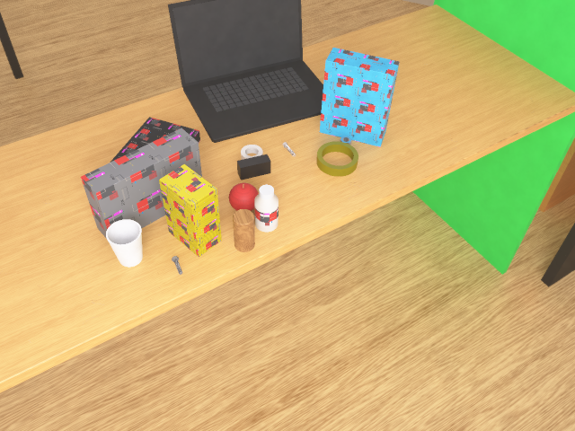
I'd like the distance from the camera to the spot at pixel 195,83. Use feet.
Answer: about 5.1 feet
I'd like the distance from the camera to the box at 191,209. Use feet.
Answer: about 3.5 feet
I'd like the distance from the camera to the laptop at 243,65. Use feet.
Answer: about 5.2 feet
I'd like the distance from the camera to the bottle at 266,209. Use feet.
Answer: about 3.9 feet
